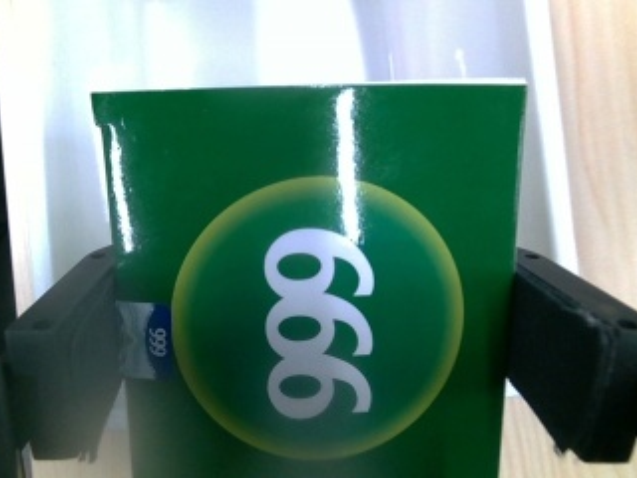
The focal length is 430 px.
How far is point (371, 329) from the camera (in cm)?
7.8
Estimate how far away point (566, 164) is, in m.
0.266
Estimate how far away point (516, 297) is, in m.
0.079
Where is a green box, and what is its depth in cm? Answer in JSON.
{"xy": [313, 202], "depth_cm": 7.5}
